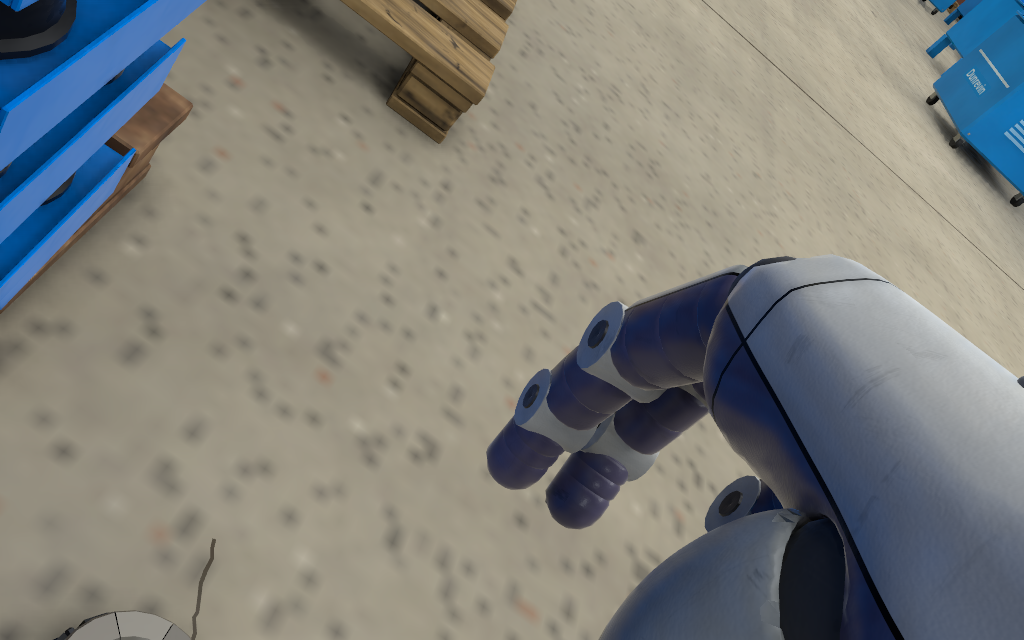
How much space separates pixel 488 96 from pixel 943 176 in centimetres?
286.7

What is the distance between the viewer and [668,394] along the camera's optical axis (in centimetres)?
19.4

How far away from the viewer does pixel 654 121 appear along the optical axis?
1.828 m

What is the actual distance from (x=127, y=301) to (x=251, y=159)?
264 mm

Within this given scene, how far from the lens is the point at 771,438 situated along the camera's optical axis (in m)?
0.111

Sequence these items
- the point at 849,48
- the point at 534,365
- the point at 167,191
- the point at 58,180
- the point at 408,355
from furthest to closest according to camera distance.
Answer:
the point at 849,48, the point at 534,365, the point at 408,355, the point at 167,191, the point at 58,180

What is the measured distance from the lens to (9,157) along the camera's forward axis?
37.4 centimetres

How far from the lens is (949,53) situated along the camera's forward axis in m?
7.507

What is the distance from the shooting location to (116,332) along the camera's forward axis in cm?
71.6

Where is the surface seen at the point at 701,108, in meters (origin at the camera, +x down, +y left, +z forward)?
(-0.494, -0.443, 2.089)

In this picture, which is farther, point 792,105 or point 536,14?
point 792,105

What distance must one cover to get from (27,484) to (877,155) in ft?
9.797

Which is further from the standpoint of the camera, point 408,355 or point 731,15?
point 731,15

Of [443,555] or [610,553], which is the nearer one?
[443,555]

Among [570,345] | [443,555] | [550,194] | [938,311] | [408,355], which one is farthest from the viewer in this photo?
[938,311]

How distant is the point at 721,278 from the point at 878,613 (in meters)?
0.077

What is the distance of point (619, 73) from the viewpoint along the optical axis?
6.138 feet

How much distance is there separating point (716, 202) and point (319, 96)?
3.039 ft

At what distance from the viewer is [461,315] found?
1.019 m

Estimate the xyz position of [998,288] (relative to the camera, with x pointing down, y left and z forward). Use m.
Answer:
(-0.105, -1.624, 2.987)

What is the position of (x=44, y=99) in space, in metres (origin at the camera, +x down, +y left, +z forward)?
(-0.090, 0.192, 0.367)

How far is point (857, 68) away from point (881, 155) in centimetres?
100.7

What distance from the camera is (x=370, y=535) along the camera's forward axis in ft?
2.471
